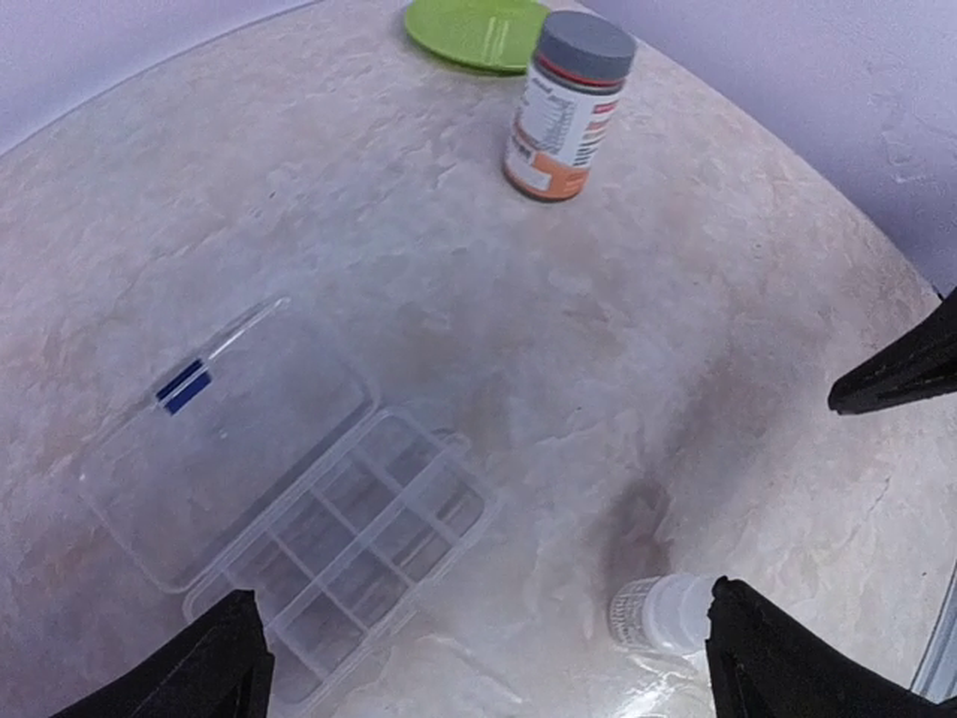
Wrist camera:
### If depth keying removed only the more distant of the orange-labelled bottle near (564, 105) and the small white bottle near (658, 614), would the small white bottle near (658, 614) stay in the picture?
yes

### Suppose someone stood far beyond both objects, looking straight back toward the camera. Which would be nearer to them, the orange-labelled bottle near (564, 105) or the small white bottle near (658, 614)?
the orange-labelled bottle

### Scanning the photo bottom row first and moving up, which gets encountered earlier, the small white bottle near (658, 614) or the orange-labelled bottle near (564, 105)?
the small white bottle

